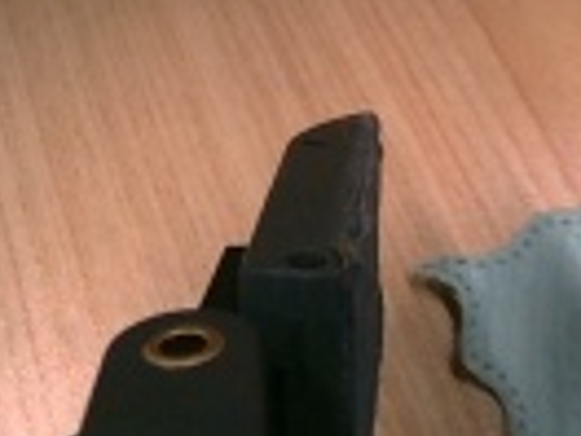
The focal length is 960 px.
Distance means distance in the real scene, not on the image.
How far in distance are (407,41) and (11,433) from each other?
7.2 centimetres

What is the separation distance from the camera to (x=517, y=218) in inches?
4.68

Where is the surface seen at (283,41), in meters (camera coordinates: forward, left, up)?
(0.138, 0.000, 0.025)

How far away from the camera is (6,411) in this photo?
11.6 cm

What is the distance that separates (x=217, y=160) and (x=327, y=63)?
21 mm

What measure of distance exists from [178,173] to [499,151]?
0.04 m

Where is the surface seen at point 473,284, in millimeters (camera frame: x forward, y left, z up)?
(115, -23, -8)

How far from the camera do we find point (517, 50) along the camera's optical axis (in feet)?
0.43

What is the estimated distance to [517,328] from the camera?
0.367ft

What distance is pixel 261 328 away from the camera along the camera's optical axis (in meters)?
0.07

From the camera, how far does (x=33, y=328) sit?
0.395 ft

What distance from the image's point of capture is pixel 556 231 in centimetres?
11.7

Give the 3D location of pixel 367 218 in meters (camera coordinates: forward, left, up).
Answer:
(0.083, -0.007, 0.000)

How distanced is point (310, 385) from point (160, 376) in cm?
1.2

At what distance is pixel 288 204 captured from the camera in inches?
3.25

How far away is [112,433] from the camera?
64 mm

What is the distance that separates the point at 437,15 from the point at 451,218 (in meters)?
0.03
